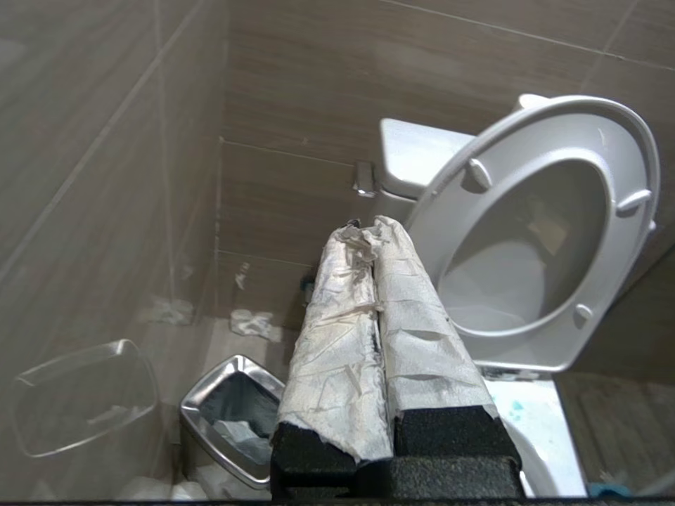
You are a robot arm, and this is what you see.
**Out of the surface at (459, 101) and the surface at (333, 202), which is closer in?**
The surface at (459, 101)

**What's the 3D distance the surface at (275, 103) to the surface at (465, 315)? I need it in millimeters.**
Approx. 537 mm

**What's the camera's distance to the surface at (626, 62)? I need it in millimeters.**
Approx. 863 mm

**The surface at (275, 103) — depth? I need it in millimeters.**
Approx. 909 mm

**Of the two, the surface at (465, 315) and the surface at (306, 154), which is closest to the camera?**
The surface at (465, 315)

